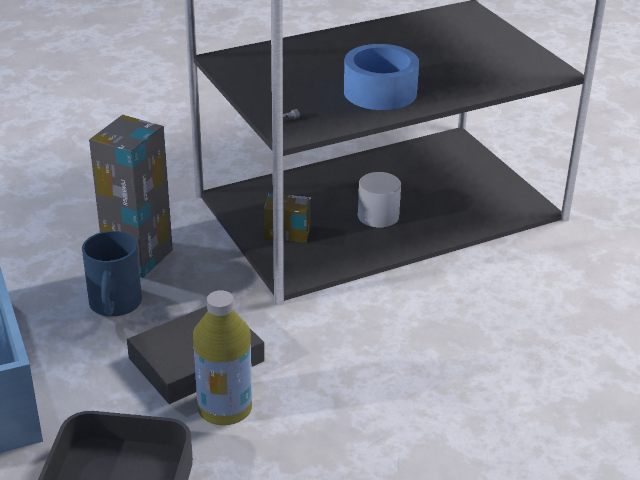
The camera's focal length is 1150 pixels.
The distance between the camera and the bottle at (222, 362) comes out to 131 cm.
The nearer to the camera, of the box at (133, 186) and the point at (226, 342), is the point at (226, 342).
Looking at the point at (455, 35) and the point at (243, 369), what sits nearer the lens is the point at (243, 369).
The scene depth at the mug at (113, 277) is 149 cm.
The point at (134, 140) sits 150 cm from the camera.
